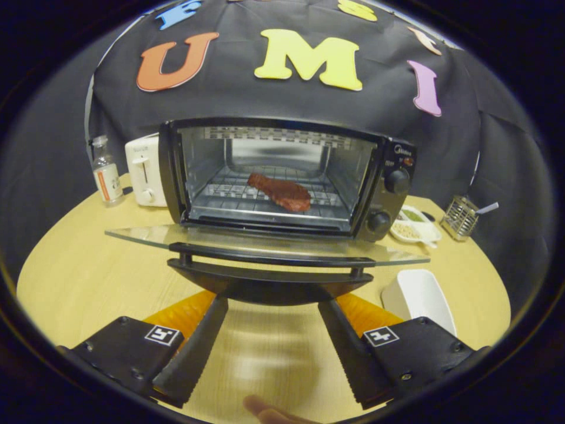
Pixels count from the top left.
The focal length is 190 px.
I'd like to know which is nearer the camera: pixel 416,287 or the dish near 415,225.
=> The nearer one is pixel 416,287.
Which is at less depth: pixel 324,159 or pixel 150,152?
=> Pixel 150,152 sits closer.
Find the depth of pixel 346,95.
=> About 19.5 inches from the camera.
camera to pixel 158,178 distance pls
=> 11.3 inches.
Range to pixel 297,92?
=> Roughly 19.3 inches from the viewpoint.
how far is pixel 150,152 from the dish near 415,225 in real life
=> Just about 22.4 inches.
